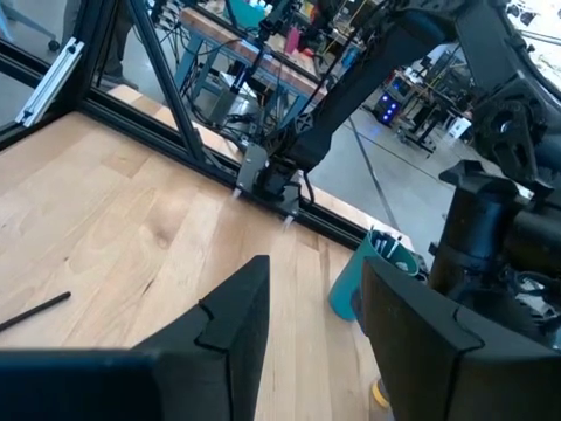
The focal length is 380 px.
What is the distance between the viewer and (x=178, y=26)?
5.843 feet

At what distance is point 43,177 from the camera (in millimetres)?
472

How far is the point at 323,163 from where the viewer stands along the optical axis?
3.572 metres

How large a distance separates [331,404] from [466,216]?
0.263 metres

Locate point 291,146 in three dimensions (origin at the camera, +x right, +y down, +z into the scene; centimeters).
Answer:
(1.8, -10.5, 62.2)

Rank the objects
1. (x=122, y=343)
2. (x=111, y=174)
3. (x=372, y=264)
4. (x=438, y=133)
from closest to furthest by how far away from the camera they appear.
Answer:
(x=372, y=264) → (x=122, y=343) → (x=111, y=174) → (x=438, y=133)

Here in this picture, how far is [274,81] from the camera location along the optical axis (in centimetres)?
182.4

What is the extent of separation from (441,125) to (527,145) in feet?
18.005

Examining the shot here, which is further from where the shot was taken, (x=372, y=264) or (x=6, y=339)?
(x=6, y=339)

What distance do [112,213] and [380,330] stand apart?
1.512 feet

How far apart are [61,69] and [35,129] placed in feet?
0.315

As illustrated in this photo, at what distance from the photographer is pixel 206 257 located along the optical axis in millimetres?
511

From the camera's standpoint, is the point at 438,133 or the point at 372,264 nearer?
the point at 372,264

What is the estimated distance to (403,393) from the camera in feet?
0.260

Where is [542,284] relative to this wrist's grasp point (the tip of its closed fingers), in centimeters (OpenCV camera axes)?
(16.6, 3.3, 14.3)

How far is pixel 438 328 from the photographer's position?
0.066m

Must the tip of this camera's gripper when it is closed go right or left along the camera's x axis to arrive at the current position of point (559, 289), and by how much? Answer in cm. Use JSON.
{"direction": "right", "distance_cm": 16.9}

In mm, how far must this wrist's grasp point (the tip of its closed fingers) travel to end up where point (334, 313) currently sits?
475

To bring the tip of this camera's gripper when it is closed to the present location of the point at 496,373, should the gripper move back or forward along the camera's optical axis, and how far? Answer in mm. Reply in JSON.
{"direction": "back", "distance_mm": 58}

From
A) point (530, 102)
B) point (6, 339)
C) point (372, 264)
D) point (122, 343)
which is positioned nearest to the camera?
point (372, 264)

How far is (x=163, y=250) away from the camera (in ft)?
1.569

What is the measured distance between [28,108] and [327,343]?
1.722ft

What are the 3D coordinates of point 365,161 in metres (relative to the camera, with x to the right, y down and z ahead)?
(0.957, -0.548, 4.270)

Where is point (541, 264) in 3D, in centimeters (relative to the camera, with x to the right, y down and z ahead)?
(17.5, 3.6, 25.0)

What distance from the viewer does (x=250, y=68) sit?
5.797ft

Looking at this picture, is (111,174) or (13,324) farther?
(111,174)

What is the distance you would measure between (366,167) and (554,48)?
277.9 cm
